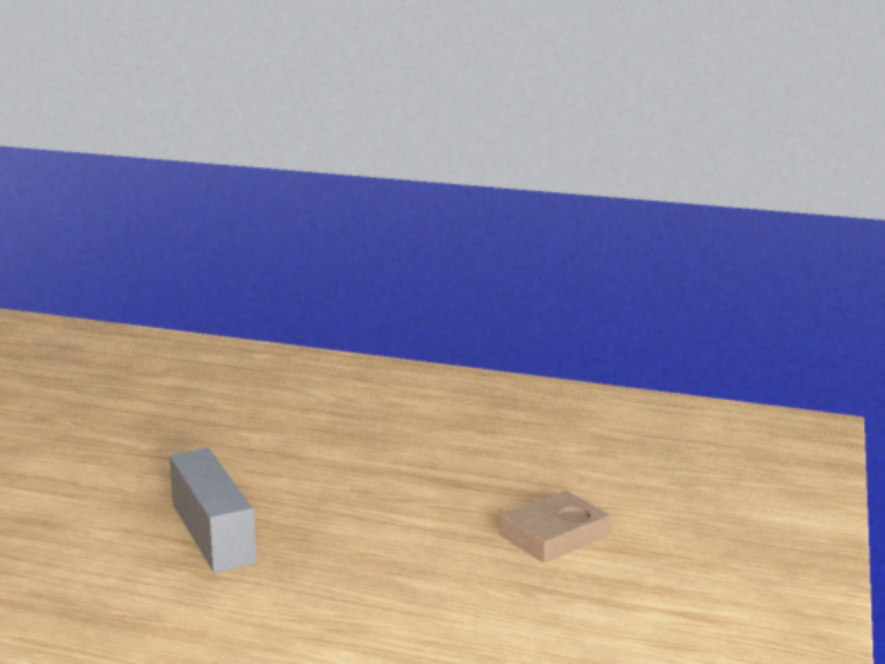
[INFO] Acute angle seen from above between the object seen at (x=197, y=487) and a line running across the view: 63°
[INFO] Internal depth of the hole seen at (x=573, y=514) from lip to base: 0.4 cm
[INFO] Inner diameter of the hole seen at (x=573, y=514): 2.7 cm
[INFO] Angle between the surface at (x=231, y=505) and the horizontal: 1°
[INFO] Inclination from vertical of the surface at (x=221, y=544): 0°
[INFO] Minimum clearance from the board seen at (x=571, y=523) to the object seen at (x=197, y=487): 20.0 cm
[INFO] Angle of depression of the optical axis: 20°
